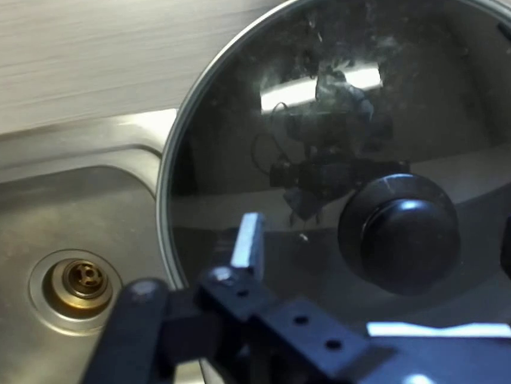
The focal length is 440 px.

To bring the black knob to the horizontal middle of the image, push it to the left.
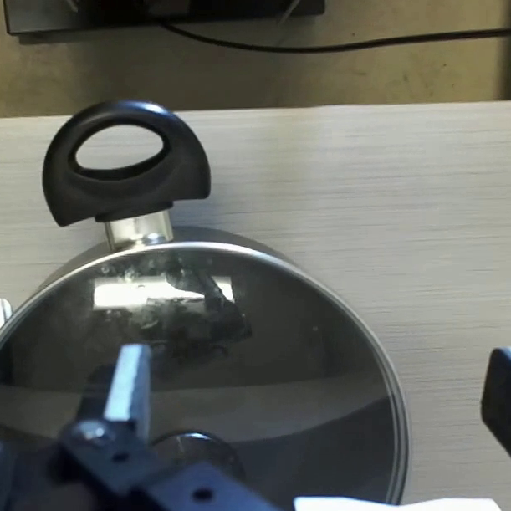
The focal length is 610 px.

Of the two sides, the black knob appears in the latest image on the left.
